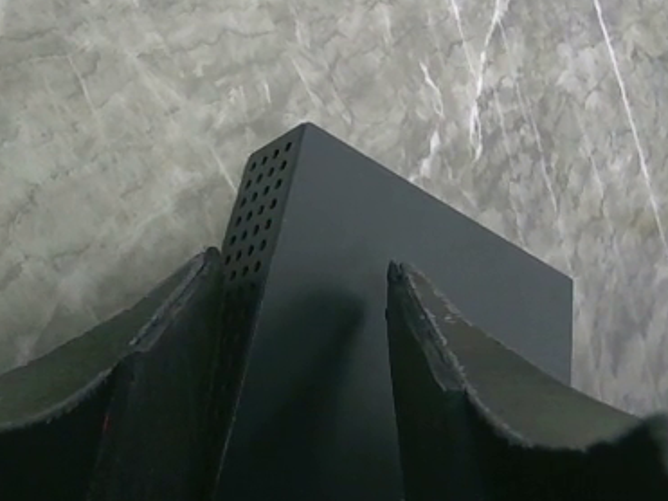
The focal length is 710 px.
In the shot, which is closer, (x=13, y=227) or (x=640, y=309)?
(x=13, y=227)

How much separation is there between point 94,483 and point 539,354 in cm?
13.8

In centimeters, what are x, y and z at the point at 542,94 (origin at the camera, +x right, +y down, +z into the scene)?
(8.1, -6.0, 26.8)

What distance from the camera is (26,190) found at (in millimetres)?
142

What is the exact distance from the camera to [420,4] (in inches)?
9.27

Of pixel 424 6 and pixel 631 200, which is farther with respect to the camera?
pixel 631 200

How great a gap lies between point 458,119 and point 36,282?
14.6cm

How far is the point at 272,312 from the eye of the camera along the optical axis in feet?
0.452

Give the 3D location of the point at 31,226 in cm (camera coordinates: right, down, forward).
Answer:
(-6.1, -0.5, 14.1)

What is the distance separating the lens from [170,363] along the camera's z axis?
105mm

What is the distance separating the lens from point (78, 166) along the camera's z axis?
0.150 m

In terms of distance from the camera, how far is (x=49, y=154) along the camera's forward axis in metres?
0.146

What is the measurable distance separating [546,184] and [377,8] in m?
0.090

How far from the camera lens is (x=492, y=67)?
25.2 centimetres

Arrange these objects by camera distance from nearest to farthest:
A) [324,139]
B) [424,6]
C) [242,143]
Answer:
[324,139] → [242,143] → [424,6]

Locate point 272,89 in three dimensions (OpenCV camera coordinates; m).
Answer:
(-0.016, -0.043, 0.187)

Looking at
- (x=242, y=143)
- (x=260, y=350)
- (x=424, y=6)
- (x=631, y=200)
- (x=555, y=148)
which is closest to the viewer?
(x=260, y=350)

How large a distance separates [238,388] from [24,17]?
9.3cm

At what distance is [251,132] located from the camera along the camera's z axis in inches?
7.07

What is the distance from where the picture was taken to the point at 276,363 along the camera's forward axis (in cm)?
13.6

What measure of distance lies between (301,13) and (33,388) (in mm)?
149

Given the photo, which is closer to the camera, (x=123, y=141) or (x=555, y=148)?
(x=123, y=141)
